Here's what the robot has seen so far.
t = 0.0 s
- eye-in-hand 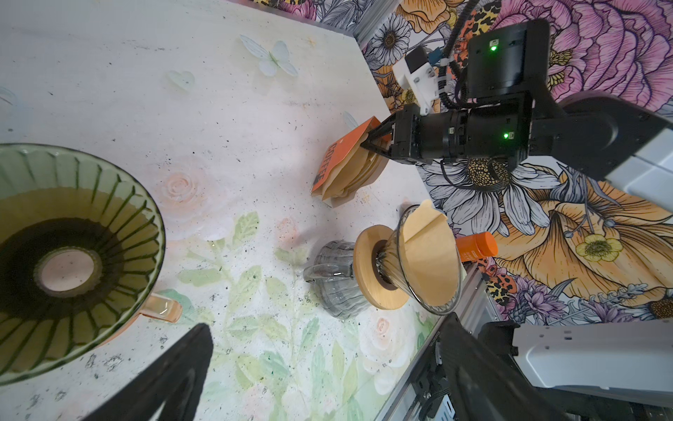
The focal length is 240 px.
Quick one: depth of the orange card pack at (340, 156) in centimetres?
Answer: It's about 39.8 cm away.
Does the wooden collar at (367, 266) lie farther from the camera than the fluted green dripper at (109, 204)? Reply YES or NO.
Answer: YES.
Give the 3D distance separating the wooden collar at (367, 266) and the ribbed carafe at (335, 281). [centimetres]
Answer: It's about 5.2 cm.
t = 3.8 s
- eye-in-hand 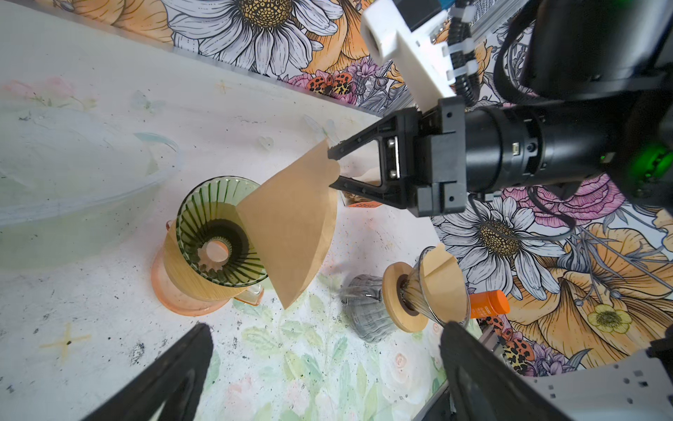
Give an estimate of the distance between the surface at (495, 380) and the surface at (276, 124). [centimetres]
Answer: Estimated: 53.1 cm.
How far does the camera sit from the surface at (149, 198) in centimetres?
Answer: Its depth is about 32.2 cm.
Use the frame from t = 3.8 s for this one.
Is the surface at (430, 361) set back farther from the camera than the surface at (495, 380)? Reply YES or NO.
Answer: YES.
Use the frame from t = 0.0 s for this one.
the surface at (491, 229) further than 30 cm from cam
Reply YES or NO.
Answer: YES.
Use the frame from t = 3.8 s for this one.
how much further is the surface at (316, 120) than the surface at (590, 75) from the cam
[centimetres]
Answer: Approximately 49.1 cm.
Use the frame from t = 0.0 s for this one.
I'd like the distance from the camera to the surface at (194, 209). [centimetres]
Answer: About 29.4 cm.
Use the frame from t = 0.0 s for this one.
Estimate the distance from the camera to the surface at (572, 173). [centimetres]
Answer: I'd estimate 50.2 cm.
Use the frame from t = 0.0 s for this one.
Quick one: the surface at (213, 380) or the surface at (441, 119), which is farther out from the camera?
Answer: Farther: the surface at (441, 119)
